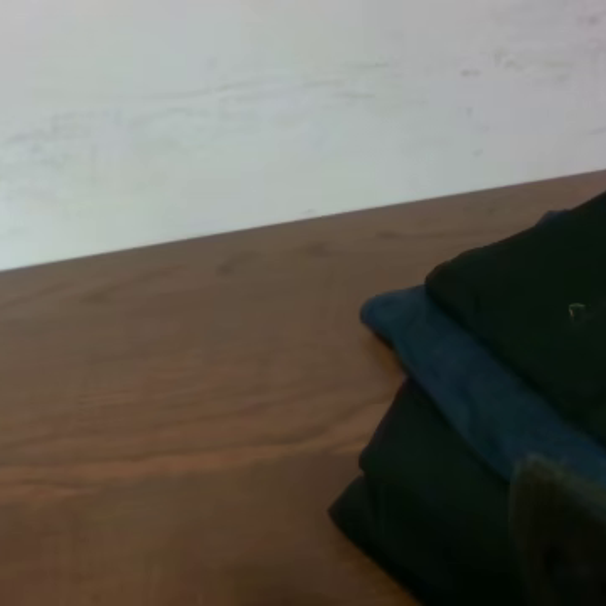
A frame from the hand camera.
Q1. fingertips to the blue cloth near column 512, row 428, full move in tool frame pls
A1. Move the gripper 13.8 centimetres right, 10.1 centimetres down and 15.1 centimetres forward.

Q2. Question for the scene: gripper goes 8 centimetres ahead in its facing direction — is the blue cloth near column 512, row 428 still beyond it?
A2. yes

